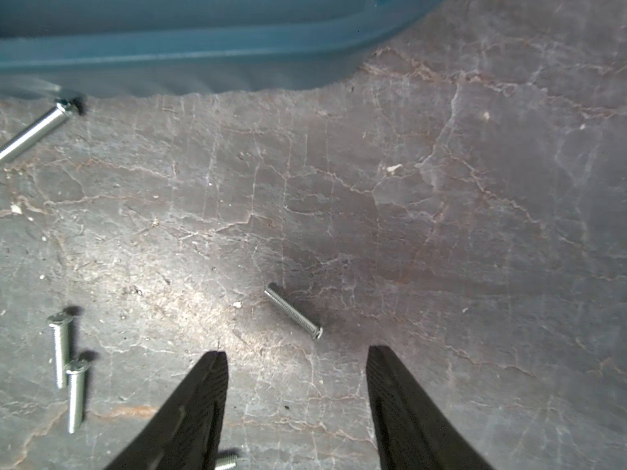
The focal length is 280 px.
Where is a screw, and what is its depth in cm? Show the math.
Location: (293, 313)
Edges: (267, 285), (320, 336)
Span in the image = sqrt((320 - 267)^2 + (336 - 285)^2) = 74 px
Real span ≈ 3.5 cm
Distance = focal length * real span / span in the image = 280 * 3.5 / 74 = 13.2 cm
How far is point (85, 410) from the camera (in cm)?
13.9
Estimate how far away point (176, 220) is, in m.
0.132
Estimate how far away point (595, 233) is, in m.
0.136
